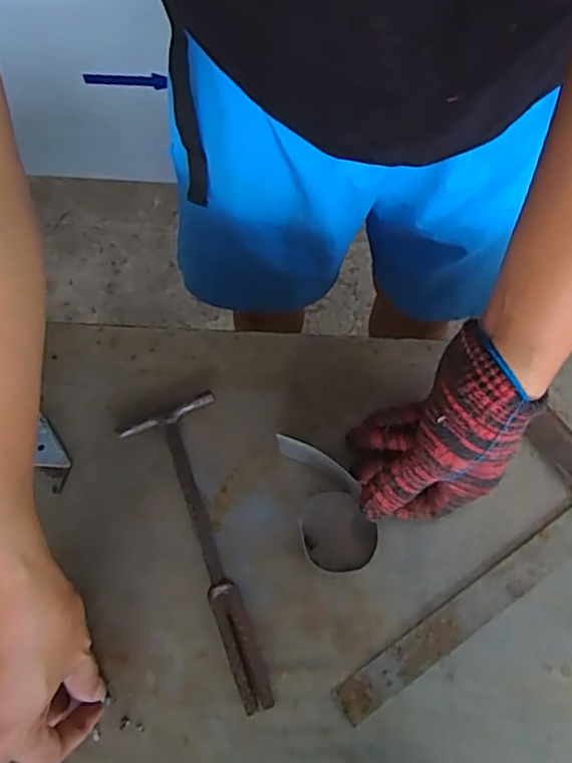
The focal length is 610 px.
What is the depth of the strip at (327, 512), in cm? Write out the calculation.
Opposite edges: (311, 445), (344, 573)
Actual size across the line of sight ≈ 9.7 cm
Size in pixels = √((344 − 311)² + (573 − 445)²) = 132 px
Distance = focal length × actual size / size in pixels = 610 × 9.7 / 132 = 44.8 cm
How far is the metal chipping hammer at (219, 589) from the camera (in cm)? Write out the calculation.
Opposite edges: (144, 422), (273, 706)
Actual size across the line of sight ≈ 22.8 cm
Size in pixels = √((273 − 144)² + (706 − 422)²) = 312 px
Distance = focal length × actual size / size in pixels = 610 × 22.8 / 312 = 44.6 cm
